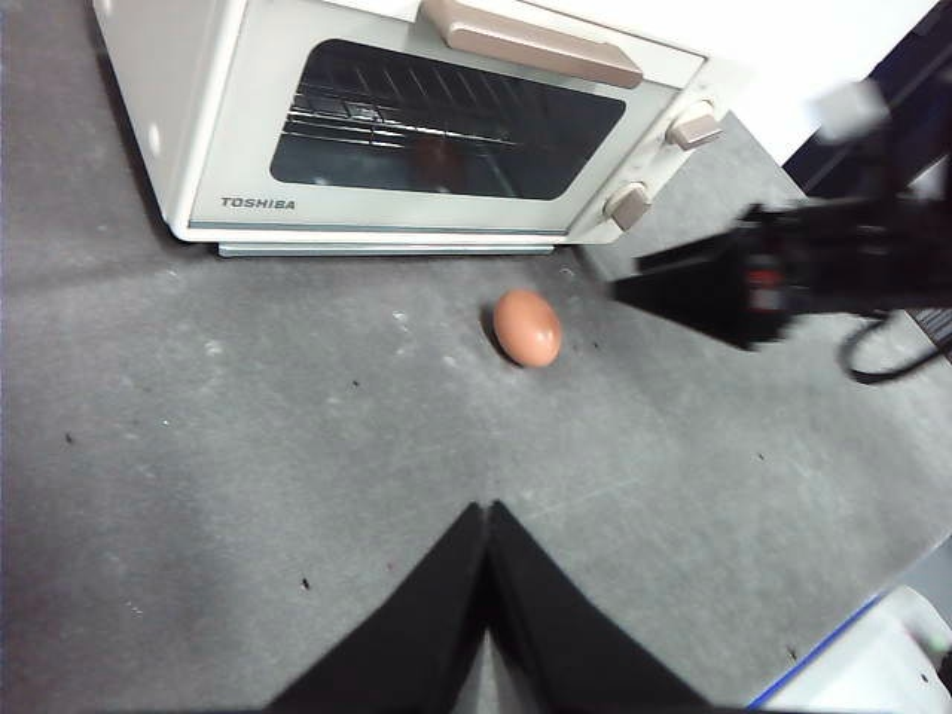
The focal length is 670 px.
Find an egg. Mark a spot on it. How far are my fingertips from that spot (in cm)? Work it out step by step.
Where the fingertips would meet: at (492, 519), depth ≈ 12.3 cm
Egg: at (528, 329), depth ≈ 46.2 cm
Ahead = object depth − fingertip depth = 46.2 − 12.3 = 33.9 cm
Right of the fingertips ≈ 2.7 cm
Down from the fingertips ≈ -4.9 cm
Distance = √(ahead² + right² + down²) = √(33.9² + 2.7² + (-4.9)²) = 34.4 cm
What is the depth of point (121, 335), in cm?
34.2
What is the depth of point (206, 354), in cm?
36.0
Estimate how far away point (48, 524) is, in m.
0.28
